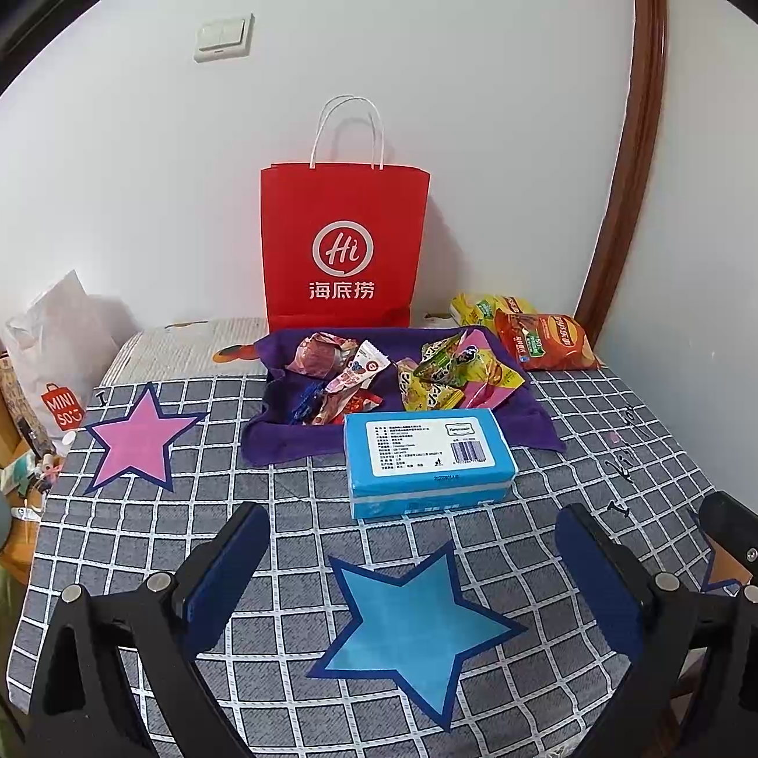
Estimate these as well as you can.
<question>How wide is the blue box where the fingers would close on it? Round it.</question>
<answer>0.10 m</answer>
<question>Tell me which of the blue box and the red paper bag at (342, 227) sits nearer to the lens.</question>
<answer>the blue box</answer>
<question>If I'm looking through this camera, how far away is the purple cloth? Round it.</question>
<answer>0.35 m</answer>
